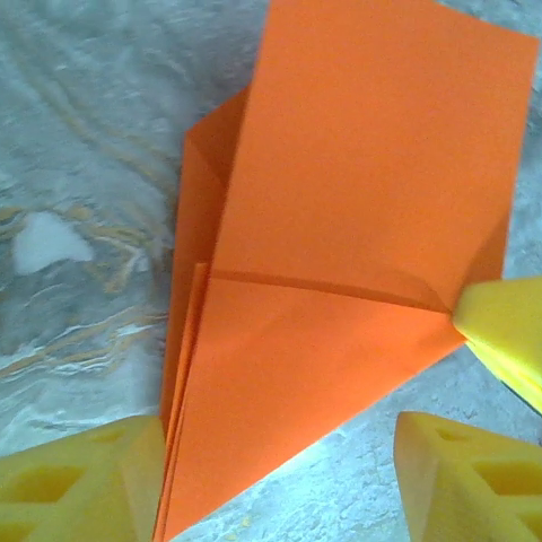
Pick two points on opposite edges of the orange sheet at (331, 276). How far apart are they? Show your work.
Real span: about 9.4 cm
Edge pixels: (175, 250), (456, 297)
Apparent span = sqrt((456 - 175)^2 + (297 - 250)^2) = 285 px
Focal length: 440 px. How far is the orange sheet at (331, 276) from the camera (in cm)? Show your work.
Depth = focal length * real span / apparent span = 440 * 9.4 / 285 = 14.5 cm
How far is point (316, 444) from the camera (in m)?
0.193
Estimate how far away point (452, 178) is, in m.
0.143
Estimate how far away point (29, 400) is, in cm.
13.1
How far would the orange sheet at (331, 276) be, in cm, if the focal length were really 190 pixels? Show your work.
Depth = focal length * real span / apparent span = 190 * 9.4 / 285 = 6.3 cm
